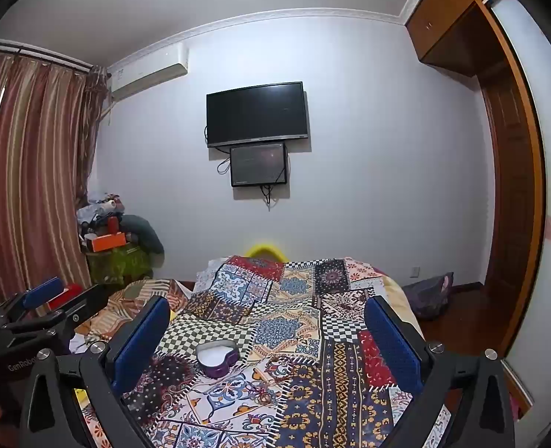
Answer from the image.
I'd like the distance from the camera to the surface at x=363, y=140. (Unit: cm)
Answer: ~147.8 cm
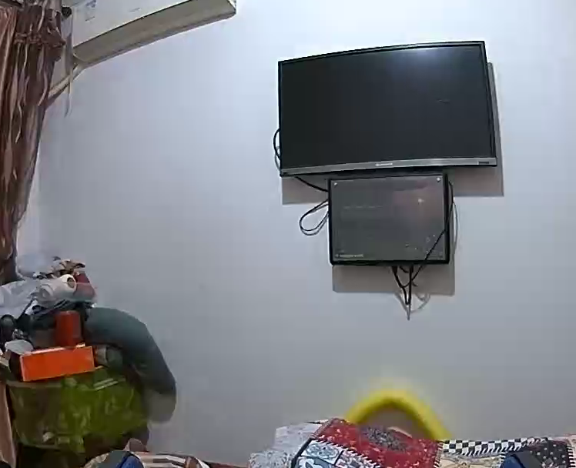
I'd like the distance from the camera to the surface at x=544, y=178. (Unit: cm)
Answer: ~138.2 cm
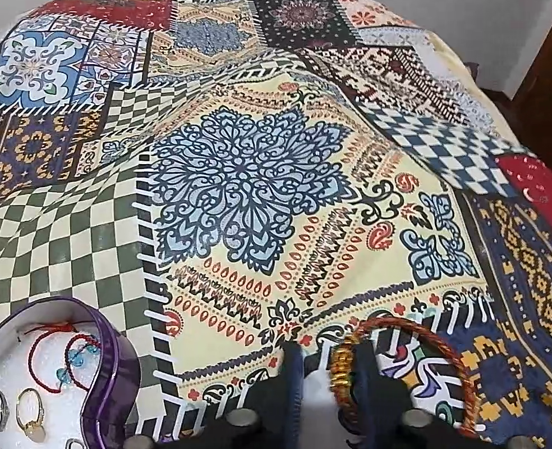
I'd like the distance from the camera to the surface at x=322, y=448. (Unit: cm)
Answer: ~9.1 cm
